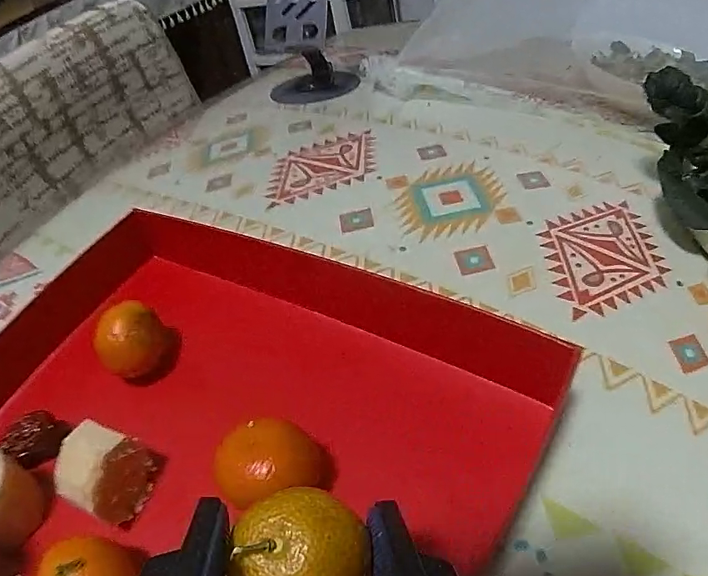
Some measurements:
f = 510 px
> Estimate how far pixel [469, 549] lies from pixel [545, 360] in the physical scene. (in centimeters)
7 centimeters
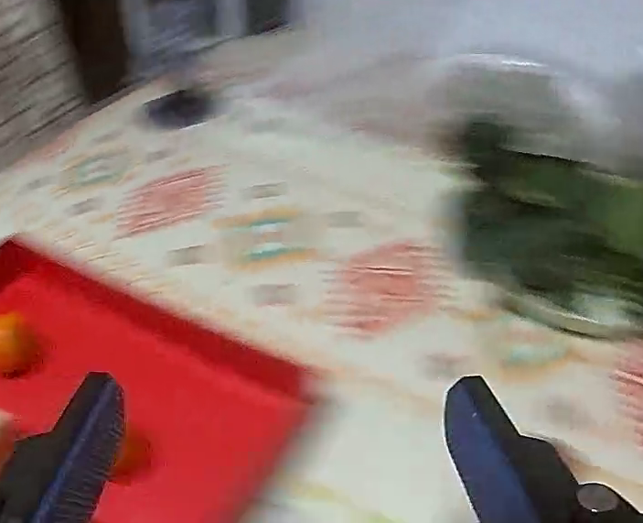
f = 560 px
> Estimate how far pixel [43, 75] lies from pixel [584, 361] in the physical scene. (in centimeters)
73 centimeters
